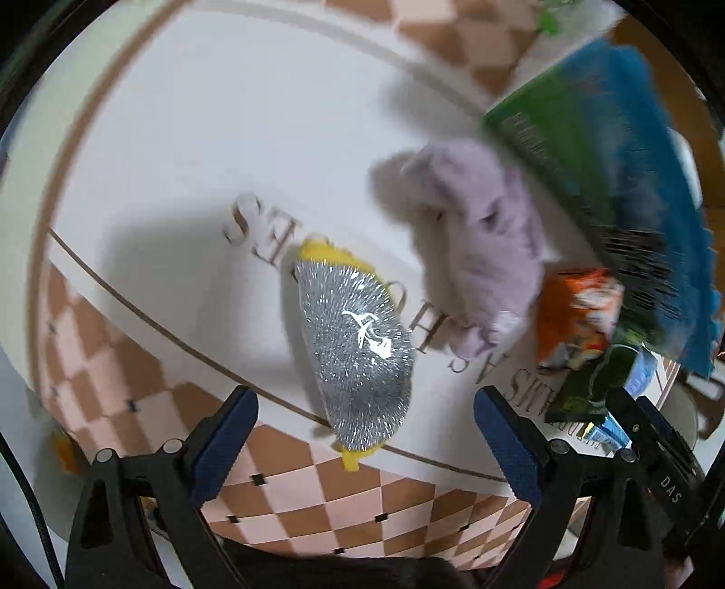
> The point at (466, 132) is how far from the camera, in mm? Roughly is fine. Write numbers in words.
One hundred thirty-two millimetres.
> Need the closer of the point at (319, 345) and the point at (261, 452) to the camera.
The point at (319, 345).
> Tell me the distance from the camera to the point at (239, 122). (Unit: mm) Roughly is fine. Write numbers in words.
One hundred eighteen millimetres.
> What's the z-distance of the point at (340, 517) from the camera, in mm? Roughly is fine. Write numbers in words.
One hundred ninety-eight millimetres.
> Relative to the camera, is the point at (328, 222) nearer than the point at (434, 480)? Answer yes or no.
Yes.
